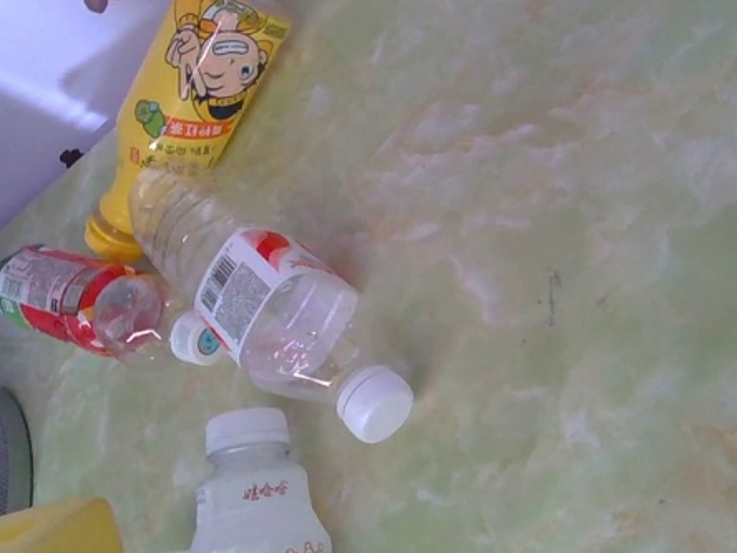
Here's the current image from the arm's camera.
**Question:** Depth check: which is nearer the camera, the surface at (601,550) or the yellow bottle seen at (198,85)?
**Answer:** the surface at (601,550)

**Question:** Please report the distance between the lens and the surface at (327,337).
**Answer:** 31.5 cm

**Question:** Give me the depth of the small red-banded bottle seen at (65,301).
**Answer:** 42.6 cm

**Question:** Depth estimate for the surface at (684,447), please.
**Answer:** 23.4 cm

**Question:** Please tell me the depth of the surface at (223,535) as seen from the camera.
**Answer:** 29.2 cm

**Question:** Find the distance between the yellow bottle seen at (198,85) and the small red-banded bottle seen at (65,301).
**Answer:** 16.1 cm

